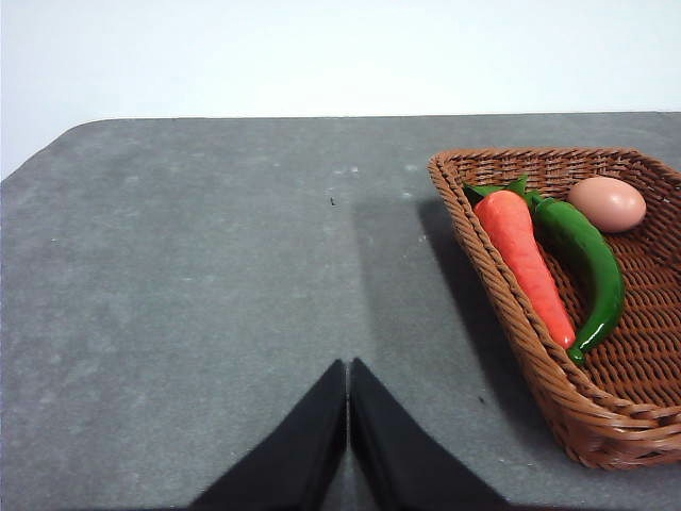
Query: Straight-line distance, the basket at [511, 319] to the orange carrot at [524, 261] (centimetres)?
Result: 9.0
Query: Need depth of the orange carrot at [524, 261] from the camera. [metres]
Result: 0.313
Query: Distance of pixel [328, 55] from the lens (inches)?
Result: 26.9
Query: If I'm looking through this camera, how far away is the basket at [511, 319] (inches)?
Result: 9.3
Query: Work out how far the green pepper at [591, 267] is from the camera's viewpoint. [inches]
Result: 12.6
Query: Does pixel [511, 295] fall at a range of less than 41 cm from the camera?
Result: yes
